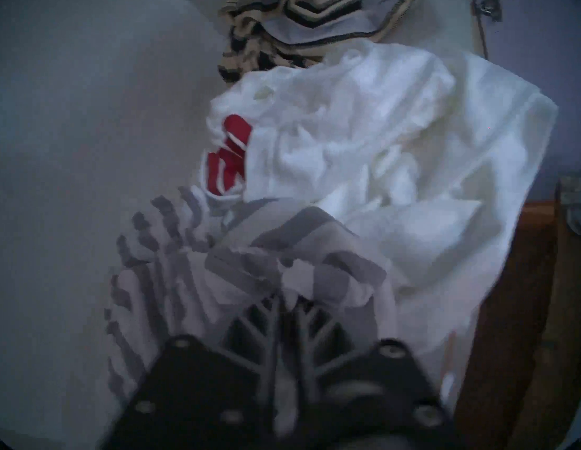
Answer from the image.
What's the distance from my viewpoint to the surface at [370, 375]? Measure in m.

0.064 metres

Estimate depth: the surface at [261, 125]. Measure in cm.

19.7 centimetres

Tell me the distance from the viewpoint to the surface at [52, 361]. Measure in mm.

355 millimetres

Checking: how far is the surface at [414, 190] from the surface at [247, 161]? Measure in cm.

12.1 centimetres

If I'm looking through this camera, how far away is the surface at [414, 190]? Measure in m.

0.150 metres

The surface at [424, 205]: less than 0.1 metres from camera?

no

